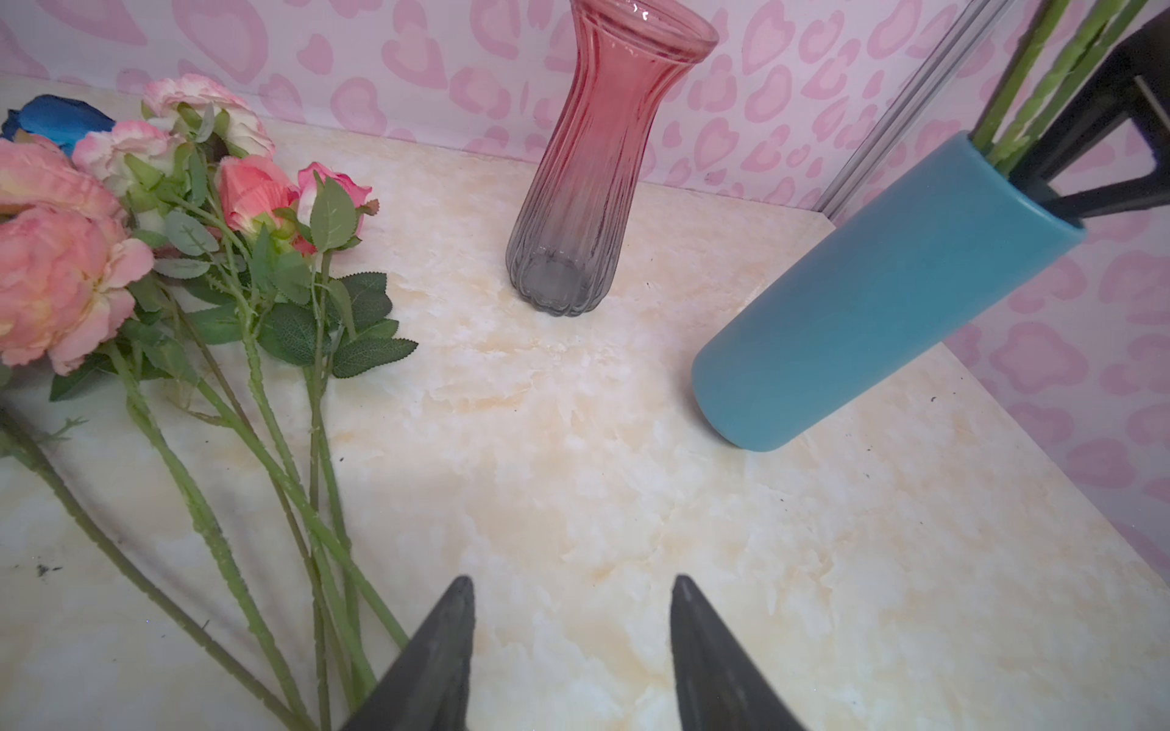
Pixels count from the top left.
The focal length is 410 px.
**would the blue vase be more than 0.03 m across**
Yes.

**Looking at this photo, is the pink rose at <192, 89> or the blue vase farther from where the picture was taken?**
It would be the pink rose.

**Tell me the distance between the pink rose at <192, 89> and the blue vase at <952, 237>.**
0.498 m or so.

